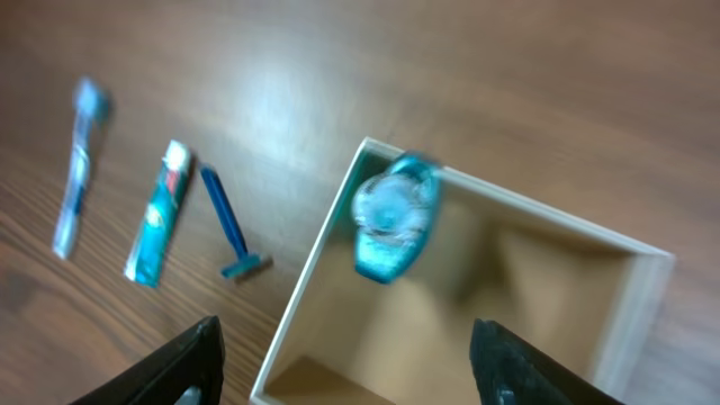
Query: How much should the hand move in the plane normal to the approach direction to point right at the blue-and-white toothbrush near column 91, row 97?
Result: left 29.3 cm and up 1.0 cm
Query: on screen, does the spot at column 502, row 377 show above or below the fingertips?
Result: below
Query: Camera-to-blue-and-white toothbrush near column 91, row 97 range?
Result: 39.6 cm
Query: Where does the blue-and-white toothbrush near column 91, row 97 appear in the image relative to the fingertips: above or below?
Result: above
